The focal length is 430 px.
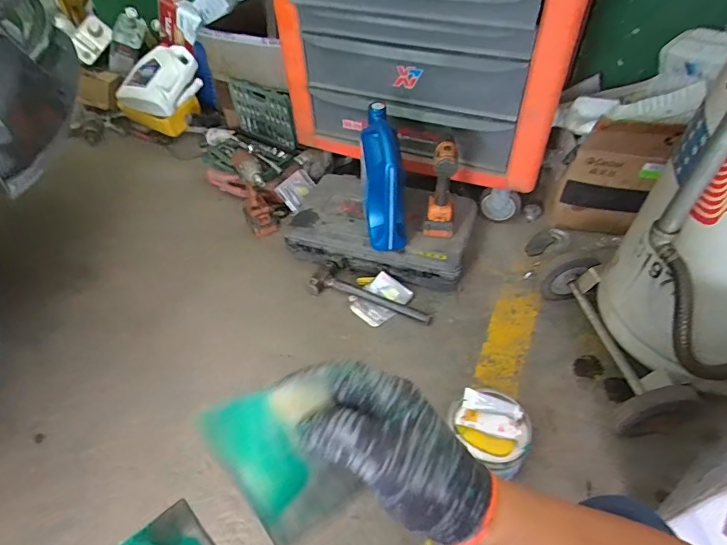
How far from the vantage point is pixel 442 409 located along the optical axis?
3.036ft

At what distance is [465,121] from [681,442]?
33.35 inches

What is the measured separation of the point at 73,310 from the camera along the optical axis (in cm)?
114.9

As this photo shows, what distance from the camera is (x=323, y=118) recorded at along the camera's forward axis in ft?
4.46

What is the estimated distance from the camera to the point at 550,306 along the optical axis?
1.06m

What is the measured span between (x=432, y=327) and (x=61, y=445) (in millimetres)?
848

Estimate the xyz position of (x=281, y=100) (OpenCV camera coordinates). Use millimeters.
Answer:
(-252, -529, 1339)

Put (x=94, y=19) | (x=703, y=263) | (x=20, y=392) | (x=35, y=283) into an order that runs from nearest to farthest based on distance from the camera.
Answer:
(x=703, y=263) → (x=20, y=392) → (x=35, y=283) → (x=94, y=19)

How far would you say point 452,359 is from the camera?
1036 mm

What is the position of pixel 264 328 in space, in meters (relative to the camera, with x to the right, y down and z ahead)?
(-0.255, 0.143, 1.114)

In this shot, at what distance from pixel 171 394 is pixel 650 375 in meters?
1.00

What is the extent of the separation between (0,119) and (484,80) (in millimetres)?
954

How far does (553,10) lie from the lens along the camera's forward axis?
2.641ft

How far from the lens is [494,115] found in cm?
107.3

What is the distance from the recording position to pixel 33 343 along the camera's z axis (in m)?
1.07

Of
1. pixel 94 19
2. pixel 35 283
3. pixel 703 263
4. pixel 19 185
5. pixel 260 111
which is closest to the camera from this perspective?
pixel 703 263

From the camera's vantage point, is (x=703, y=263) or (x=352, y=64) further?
(x=352, y=64)

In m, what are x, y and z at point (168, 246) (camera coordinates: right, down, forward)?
(-0.577, -0.076, 1.284)

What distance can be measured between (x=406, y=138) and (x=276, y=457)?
1.11 metres

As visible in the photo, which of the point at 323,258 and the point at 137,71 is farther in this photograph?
the point at 137,71

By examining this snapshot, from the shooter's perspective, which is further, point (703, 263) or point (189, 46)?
point (189, 46)

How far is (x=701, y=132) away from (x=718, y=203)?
0.09 metres

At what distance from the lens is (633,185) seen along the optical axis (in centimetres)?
105.2
